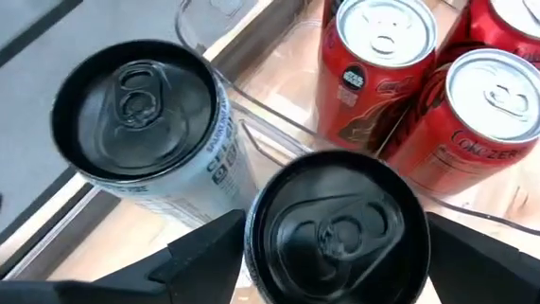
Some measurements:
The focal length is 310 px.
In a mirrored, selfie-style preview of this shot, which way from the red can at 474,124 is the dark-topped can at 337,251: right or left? Right.
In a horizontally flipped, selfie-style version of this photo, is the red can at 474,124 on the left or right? Left.
